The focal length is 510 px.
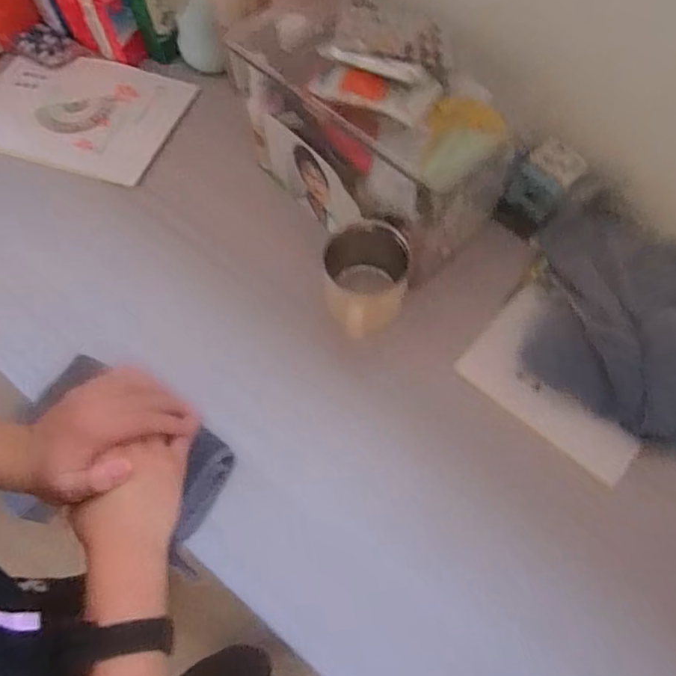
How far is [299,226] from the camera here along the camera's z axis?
59.4 cm

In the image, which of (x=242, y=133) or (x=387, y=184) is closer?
(x=387, y=184)

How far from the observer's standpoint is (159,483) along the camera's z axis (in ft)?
1.39

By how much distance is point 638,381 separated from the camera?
0.46 m

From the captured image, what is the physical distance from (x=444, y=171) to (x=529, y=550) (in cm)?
33.1

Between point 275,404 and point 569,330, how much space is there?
293 millimetres

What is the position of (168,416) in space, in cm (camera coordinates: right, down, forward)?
(-14.6, 6.9, 43.9)

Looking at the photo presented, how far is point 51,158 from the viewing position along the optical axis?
62.5 centimetres

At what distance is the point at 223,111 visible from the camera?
654 millimetres

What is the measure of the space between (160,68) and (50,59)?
0.466 ft

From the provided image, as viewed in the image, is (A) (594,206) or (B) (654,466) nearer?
(B) (654,466)

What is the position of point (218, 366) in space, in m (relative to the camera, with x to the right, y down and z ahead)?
(-0.122, 0.030, 0.527)

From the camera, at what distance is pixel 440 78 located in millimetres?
465

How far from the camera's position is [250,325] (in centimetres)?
55.0

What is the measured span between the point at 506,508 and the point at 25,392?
46.8 centimetres

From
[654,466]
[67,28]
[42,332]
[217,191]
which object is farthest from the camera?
[67,28]

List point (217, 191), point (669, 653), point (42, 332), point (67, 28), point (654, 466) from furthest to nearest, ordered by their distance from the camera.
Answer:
point (67, 28) → point (217, 191) → point (42, 332) → point (654, 466) → point (669, 653)

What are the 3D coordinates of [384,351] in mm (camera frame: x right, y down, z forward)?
(48, 15, 523)

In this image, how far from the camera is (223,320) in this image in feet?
1.81

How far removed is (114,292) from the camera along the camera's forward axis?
1.841 feet

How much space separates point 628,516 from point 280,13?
22.31 inches

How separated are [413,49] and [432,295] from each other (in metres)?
0.22

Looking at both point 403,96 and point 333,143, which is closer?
point 403,96
